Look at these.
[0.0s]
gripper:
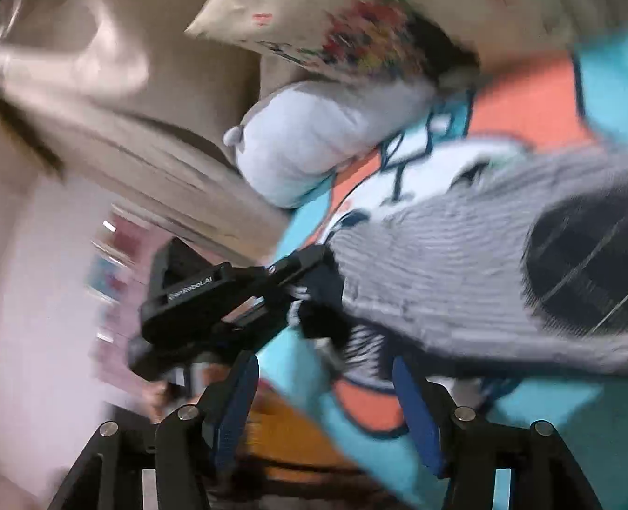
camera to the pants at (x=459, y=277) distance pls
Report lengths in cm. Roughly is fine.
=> 17 cm
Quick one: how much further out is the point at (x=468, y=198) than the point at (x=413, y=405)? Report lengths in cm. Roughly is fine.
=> 10 cm
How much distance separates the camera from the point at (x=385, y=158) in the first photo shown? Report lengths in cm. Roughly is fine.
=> 37 cm
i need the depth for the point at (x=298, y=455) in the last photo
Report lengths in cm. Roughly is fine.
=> 112 cm
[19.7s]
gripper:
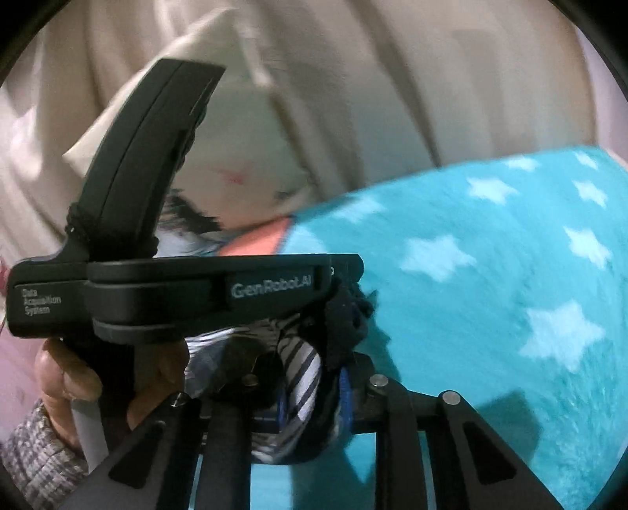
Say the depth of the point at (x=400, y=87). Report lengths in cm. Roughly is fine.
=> 20 cm
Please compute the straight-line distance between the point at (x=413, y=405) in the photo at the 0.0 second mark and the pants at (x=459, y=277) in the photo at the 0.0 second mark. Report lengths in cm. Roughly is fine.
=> 11 cm
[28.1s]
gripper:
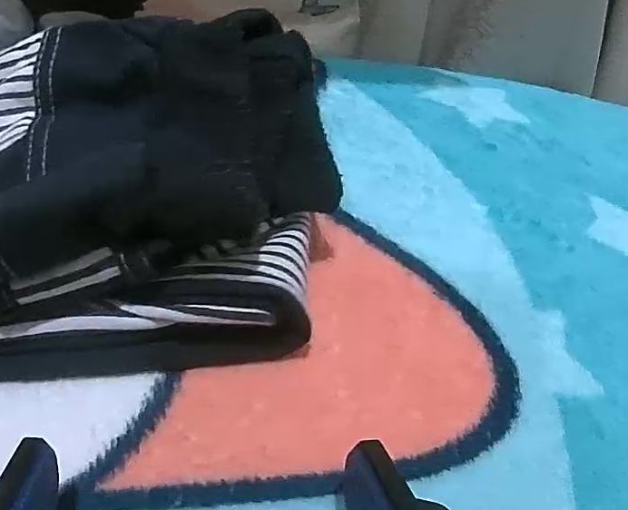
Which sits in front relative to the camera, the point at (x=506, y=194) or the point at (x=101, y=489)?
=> The point at (x=101, y=489)
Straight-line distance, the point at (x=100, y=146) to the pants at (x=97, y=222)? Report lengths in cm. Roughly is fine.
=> 5 cm
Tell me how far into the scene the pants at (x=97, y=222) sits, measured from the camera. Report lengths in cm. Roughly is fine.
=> 13 cm
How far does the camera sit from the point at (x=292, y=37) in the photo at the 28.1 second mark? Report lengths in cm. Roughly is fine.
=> 19 cm
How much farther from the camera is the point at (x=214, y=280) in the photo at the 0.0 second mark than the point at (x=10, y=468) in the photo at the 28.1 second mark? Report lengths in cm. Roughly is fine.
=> 9 cm
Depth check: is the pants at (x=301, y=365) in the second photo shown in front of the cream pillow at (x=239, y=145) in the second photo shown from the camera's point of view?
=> Yes
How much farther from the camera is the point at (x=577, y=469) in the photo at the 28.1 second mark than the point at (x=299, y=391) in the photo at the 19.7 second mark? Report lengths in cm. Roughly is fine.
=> 6 cm
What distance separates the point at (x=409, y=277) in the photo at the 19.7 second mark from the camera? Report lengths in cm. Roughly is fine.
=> 18 cm
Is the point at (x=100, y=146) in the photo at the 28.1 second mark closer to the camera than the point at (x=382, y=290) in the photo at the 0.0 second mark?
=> Yes
